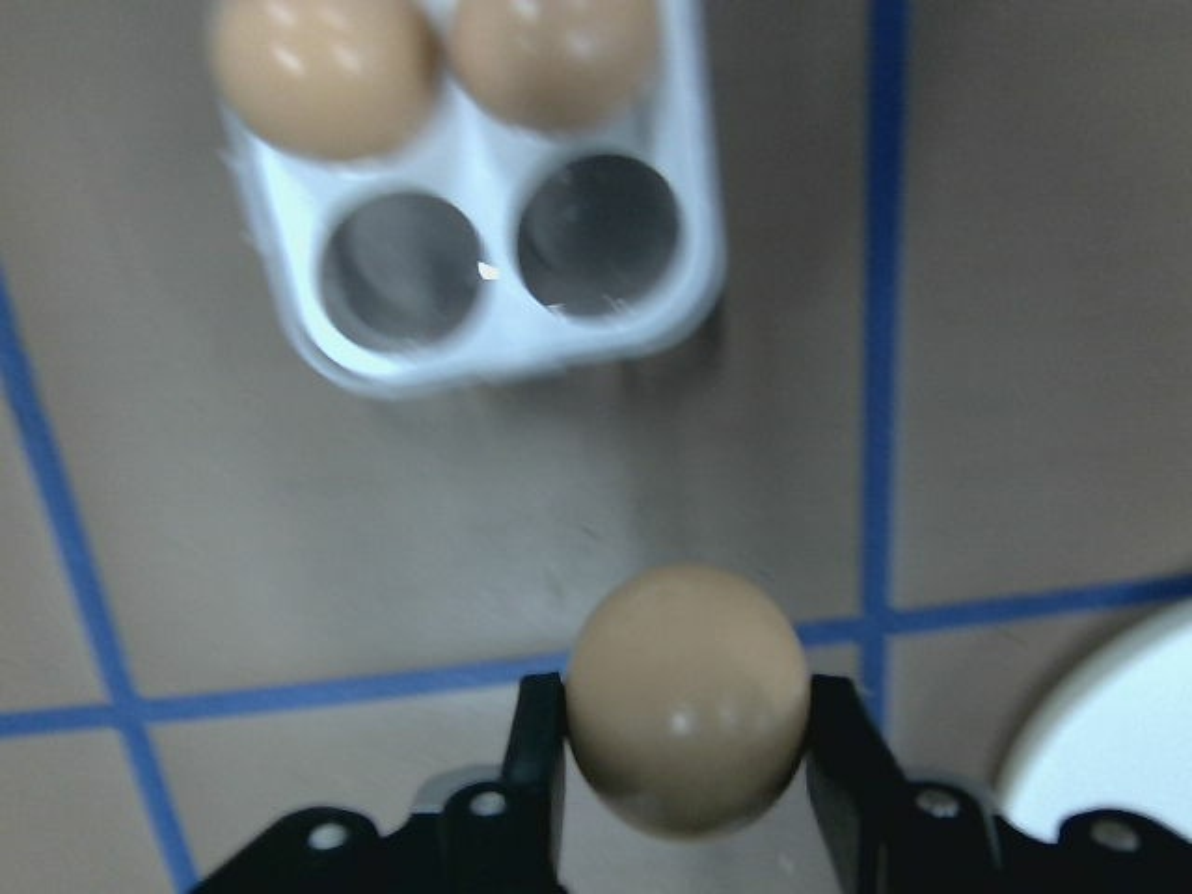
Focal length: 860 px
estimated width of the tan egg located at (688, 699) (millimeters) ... 39
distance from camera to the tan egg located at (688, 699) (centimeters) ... 13.0
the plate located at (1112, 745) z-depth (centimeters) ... 30.8
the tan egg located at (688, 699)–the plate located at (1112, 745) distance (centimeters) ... 25.6
